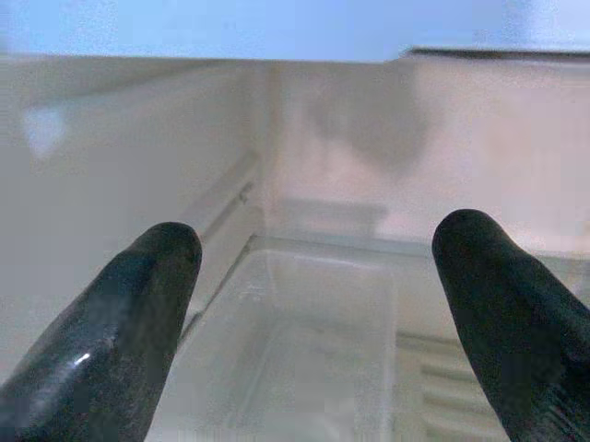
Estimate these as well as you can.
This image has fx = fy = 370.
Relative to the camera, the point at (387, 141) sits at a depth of 36 cm.
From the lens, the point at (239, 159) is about 37 cm away.
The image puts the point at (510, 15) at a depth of 7 cm.
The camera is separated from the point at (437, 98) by 33 cm.
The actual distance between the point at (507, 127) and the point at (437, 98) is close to 7 cm.
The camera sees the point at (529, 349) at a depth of 6 cm.
